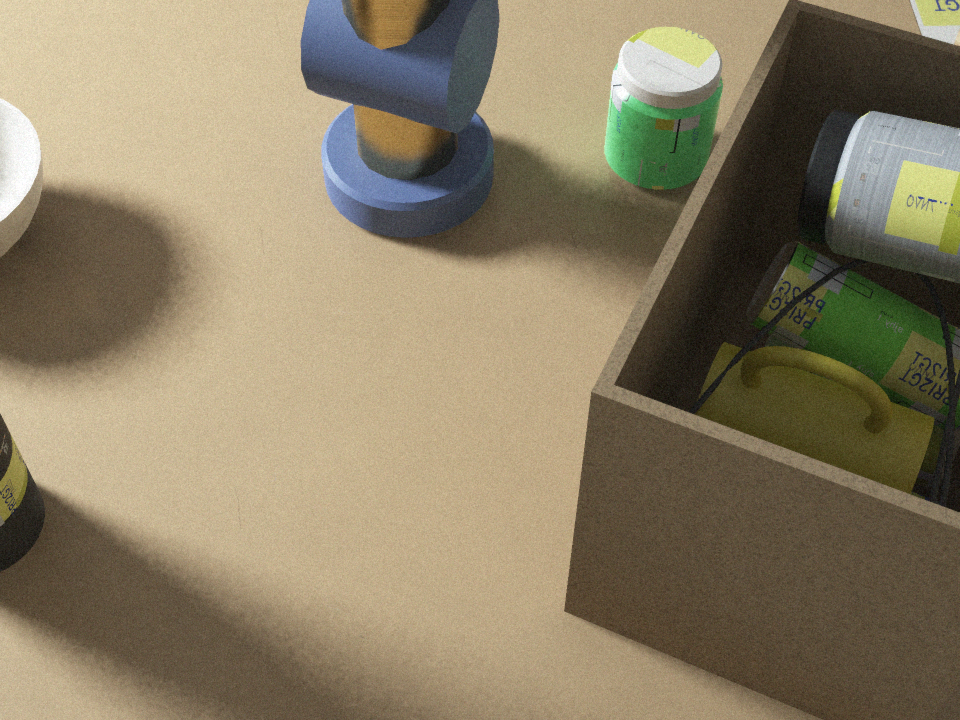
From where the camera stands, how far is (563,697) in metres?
0.74

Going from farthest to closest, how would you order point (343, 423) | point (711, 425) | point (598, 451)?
point (343, 423), point (598, 451), point (711, 425)

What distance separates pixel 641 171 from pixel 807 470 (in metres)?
0.42

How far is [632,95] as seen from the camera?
0.91 meters

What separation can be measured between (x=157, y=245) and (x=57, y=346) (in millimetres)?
103

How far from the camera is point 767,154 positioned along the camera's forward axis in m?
0.84

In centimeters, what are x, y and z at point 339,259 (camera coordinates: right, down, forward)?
(-9.7, -7.0, 92.9)

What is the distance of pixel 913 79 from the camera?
0.75 m

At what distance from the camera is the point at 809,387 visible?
0.69m

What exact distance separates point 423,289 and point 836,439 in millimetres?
338

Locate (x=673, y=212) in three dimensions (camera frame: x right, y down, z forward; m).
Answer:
(0.138, -0.105, 0.957)

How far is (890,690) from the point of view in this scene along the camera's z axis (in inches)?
26.71

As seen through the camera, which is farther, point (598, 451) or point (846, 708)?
point (846, 708)

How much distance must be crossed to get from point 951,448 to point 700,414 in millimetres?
125

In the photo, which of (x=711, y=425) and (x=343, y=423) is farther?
(x=343, y=423)

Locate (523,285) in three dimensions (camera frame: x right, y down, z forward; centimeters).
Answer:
(3.0, -5.1, 91.6)

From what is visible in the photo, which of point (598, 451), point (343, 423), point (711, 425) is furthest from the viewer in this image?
point (343, 423)

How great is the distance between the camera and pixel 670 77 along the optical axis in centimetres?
90.3

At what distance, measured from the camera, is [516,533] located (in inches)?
31.57

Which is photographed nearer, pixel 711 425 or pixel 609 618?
pixel 711 425

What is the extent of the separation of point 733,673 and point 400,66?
41.3 cm

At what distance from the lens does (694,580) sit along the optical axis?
0.68m

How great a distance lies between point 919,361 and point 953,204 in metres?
0.10
